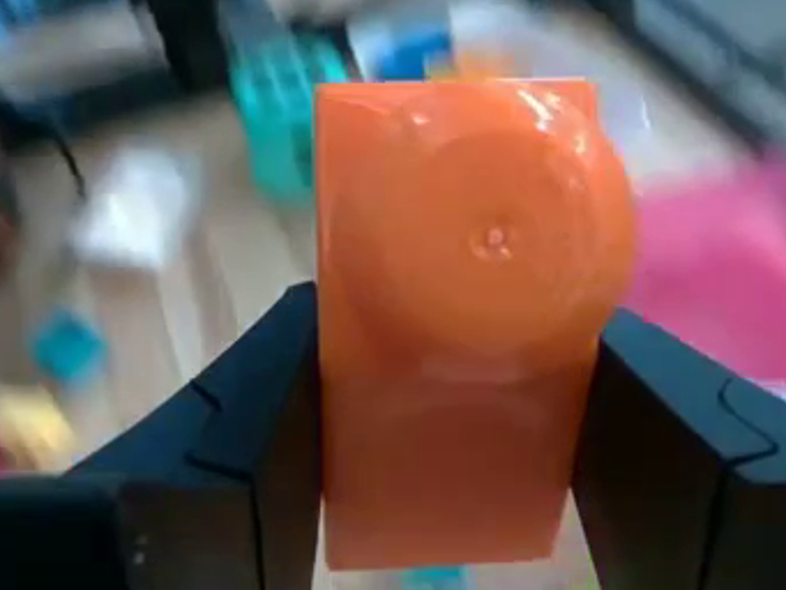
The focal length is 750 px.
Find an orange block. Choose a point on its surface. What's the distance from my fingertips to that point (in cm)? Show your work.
Where the fingertips would meet: at (455, 326), depth ≈ 10.9 cm
Orange block: at (469, 180), depth ≈ 7.3 cm
Ahead = object depth − fingertip depth = 7.3 − 10.9 = -3.6 cm
Right of the fingertips ≈ -0.2 cm
Down from the fingertips ≈ -2.0 cm
Straight-line distance = √(ahead² + right² + down²) = √((-3.6)² + (-0.2)² + (-2.0)²) = 4.1 cm
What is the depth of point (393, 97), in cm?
7.7
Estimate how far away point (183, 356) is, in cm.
46.9
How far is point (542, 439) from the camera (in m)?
0.09
